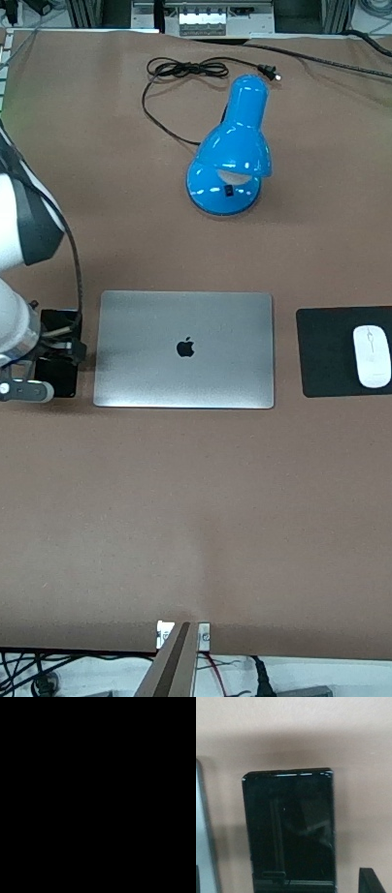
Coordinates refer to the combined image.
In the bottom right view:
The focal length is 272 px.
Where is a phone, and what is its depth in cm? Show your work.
Pixel: (291, 851)
Edge pixels: (251, 857), (335, 854)
Size in the image = √((335 − 251)² + (857 − 854)²) = 84 px
Real size ≈ 6.8 cm
Depth = focal length × real size / size in the image = 272 × 6.8 / 84 = 22.0 cm
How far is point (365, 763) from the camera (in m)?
0.214
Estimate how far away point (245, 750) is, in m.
0.216
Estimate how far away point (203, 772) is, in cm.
22.2
